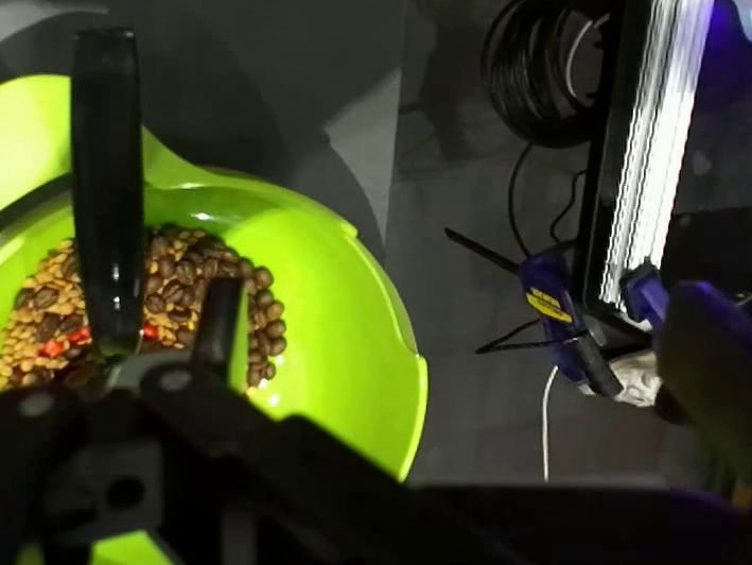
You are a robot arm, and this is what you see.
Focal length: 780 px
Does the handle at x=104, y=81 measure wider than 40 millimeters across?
Nope
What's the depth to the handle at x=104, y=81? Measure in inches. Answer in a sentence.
From the viewpoint of this photo, the handle at x=104, y=81 is 8.2 inches away.
